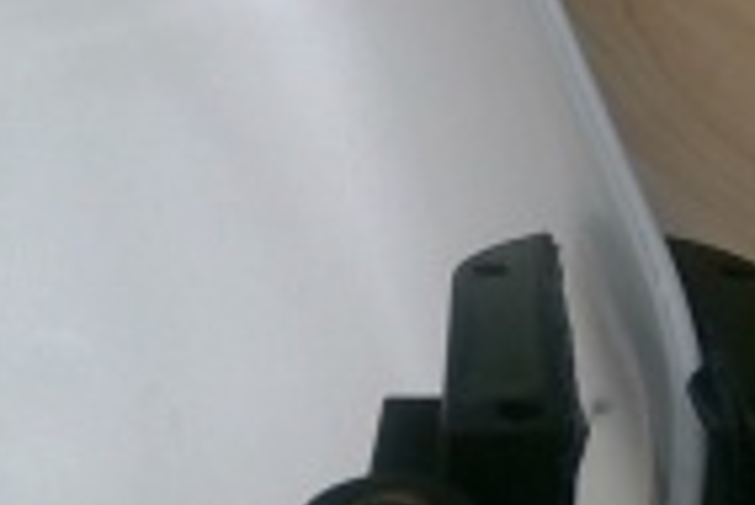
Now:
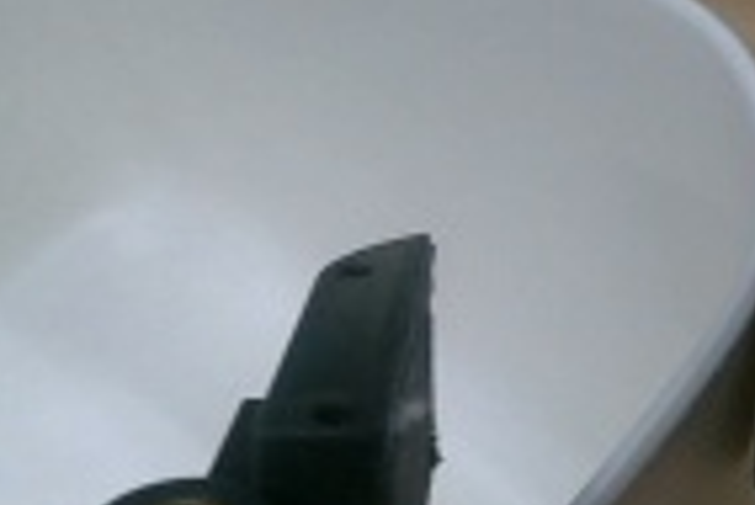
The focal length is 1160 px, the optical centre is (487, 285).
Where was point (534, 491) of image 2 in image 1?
hidden
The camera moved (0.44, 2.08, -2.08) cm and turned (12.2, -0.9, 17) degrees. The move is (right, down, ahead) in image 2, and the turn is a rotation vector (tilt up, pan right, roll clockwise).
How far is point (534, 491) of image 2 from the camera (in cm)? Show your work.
Match in image 1: hidden, so can't triangulate
Depth ≈ 22.9 cm
